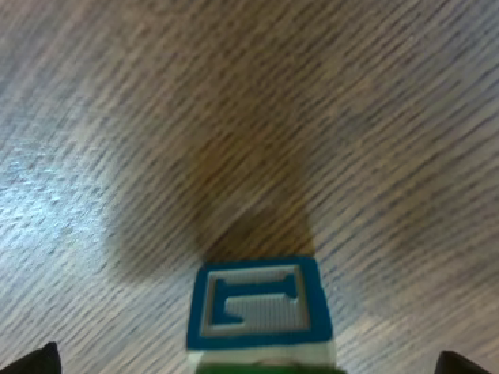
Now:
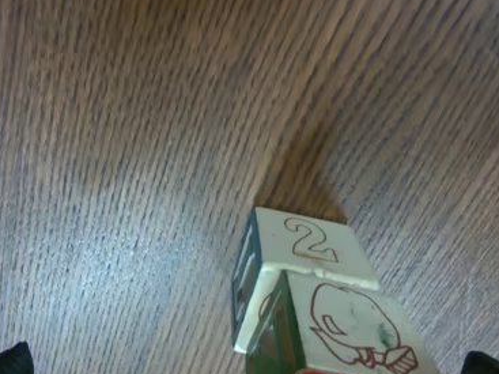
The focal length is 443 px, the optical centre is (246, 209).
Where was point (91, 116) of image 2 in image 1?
[171, 99]
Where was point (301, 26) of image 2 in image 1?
[444, 108]
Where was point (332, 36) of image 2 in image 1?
[468, 131]
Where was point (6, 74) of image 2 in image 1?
[95, 7]
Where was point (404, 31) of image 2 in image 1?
out of view
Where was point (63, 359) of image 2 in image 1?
out of view
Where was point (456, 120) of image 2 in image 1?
out of view
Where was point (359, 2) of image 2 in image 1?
out of view
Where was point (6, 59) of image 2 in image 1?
out of view
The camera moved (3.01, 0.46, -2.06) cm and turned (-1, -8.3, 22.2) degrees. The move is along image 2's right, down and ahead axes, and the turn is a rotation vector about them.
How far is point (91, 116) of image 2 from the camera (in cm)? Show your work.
In image 1: (171, 99)
Lens distortion: small
Without the rotation = (171, 99) rotated by (1, 8.3, -22.2) degrees = (197, 117)
Shift in x = 197 − 91 = 106 px
Pixels from centre = 197 − 246 = -49 px
Depth = (focal length × move right − pixels from centre × move ahead) / shift = (443 × 3.01 − (-49) × (-2.06)) / 106 = (1333.43 − 100.94) / 106 = 1232.49 / 106 = 11.6 cm
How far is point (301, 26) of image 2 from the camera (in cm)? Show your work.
In image 1: (444, 108)
Lens distortion: small
Without the rotation = (444, 108) rotated by (1, 8.3, -22.2) degrees = (466, 7)
Shift in x = 466 − 301 = 165 px
Pixels from centre = 466 − 246 = 220 px
Depth = (focal length × move right − pixels from centre × move ahead) / shift = (443 × 3.01 − 220 × (-2.06)) / 165 = (1333.43 − (-453.2)) / 165 = 1786.63 / 165 = 10.8 cm
